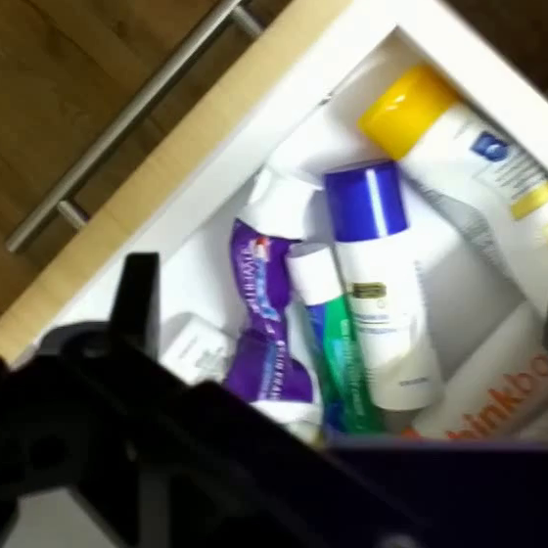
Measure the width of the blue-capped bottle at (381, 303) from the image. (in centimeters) 3.6cm
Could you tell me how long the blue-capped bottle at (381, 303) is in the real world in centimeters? 12.7cm
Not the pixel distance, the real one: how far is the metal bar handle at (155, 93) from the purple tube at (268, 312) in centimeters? 12.7cm
